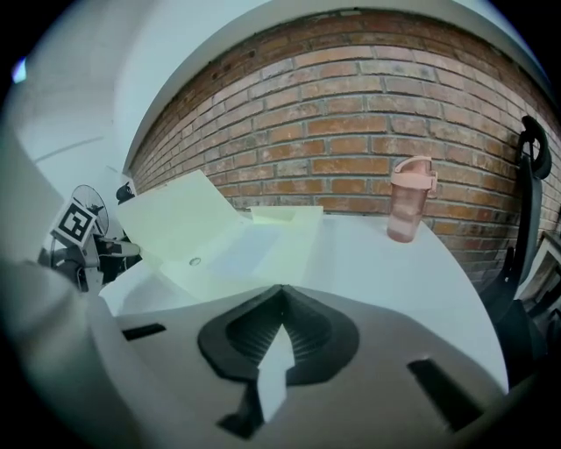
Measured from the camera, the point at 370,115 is 25.9 cm away.
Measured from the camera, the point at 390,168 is 29.5 cm away.
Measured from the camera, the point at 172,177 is 73.6 cm away.
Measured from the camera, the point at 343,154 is 33.7 cm away.
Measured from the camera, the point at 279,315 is 9.6 cm away.
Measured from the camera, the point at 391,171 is 29.7 cm away.
